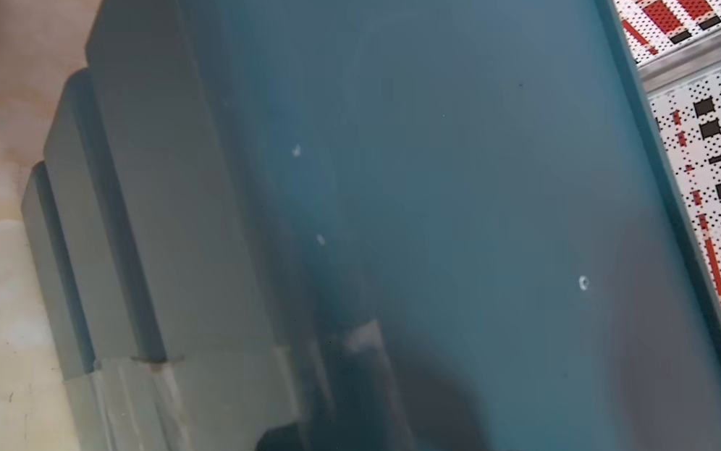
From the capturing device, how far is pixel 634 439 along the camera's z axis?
0.458 ft

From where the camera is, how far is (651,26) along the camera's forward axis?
61.5 cm

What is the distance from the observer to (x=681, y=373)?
6.76 inches

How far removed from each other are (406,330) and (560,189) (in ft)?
0.264

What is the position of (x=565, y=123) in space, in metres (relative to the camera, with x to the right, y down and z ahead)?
(0.068, -0.032, 0.160)

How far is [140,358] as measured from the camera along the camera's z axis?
137 millimetres

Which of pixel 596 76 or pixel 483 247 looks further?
pixel 596 76

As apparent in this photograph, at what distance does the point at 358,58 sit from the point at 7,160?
0.226 metres

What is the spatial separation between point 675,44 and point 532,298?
0.692 m

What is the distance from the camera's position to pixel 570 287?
138 millimetres

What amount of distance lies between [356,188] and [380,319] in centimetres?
2.4

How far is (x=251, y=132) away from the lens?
0.077 metres

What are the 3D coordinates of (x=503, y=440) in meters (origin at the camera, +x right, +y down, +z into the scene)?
(0.030, 0.042, 0.104)

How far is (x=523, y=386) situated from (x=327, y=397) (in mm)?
59

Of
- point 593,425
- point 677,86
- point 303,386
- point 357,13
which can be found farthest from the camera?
point 677,86

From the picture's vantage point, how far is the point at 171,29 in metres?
0.088

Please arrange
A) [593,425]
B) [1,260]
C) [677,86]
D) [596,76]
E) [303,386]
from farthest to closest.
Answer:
[677,86] → [1,260] → [596,76] → [593,425] → [303,386]

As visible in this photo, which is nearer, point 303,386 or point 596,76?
point 303,386

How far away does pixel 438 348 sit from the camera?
0.324ft

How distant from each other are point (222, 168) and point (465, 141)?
66mm

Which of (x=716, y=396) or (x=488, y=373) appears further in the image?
(x=716, y=396)

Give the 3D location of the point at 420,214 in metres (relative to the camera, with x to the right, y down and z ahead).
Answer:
(0.013, -0.002, 0.106)

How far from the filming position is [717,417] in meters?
0.184
